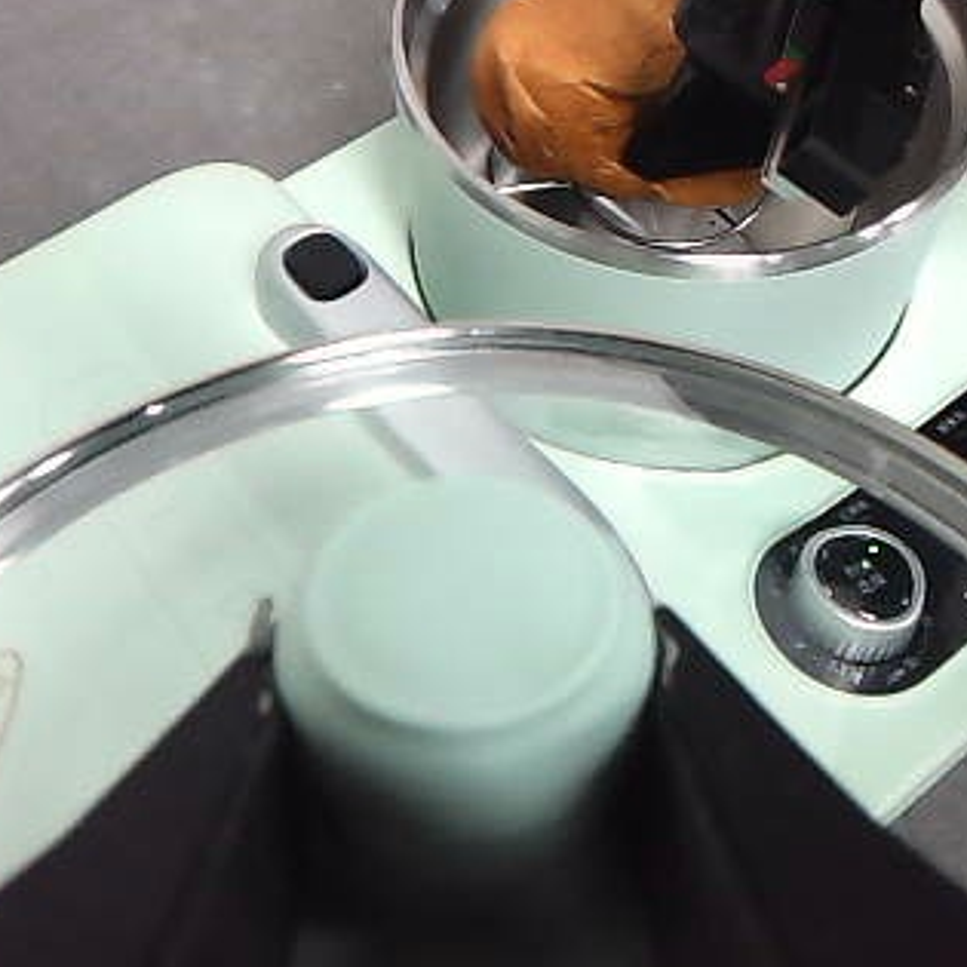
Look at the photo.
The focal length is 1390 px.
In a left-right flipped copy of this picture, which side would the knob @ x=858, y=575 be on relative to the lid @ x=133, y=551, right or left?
left
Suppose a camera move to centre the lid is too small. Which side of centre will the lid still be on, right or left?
left
